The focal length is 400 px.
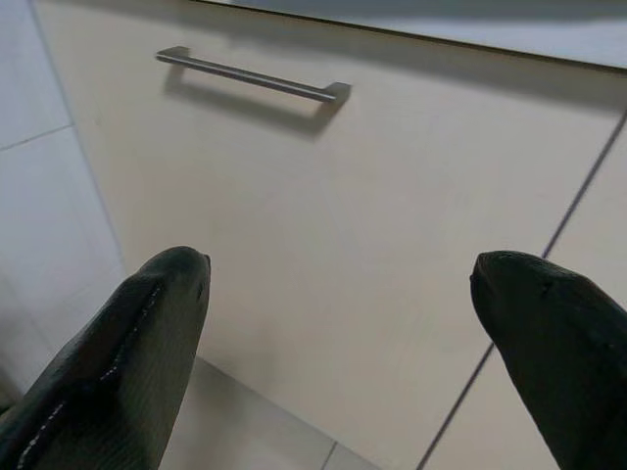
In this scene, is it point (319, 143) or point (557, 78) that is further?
point (319, 143)

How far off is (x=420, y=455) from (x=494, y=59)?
58.1 centimetres

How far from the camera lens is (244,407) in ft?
2.771

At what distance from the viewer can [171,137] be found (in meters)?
0.447

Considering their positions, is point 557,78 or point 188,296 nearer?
point 188,296

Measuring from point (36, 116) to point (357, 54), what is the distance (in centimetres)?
49.8

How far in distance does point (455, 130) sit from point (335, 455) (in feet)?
2.403

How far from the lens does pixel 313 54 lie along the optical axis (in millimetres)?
303

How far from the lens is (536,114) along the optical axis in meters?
0.253

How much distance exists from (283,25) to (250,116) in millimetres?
92

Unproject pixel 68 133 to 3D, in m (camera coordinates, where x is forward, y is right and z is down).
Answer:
(0.585, -0.367, -0.142)

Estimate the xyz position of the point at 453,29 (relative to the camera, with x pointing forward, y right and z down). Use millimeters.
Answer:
(240, 87, -122)

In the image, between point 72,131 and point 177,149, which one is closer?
point 177,149

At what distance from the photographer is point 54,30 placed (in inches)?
17.67

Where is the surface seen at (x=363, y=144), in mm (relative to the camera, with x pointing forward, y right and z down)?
(327, 44, -70)

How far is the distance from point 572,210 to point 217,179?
347 mm

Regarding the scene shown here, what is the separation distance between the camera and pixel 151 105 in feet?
1.421

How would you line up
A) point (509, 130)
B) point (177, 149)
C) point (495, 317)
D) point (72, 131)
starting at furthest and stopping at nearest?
point (72, 131) > point (177, 149) > point (509, 130) > point (495, 317)

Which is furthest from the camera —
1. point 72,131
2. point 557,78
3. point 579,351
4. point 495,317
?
point 72,131

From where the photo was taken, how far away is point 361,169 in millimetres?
343

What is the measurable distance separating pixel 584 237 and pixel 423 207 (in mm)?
119

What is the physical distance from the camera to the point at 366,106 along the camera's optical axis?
306 millimetres

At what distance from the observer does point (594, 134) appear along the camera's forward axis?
24.5cm
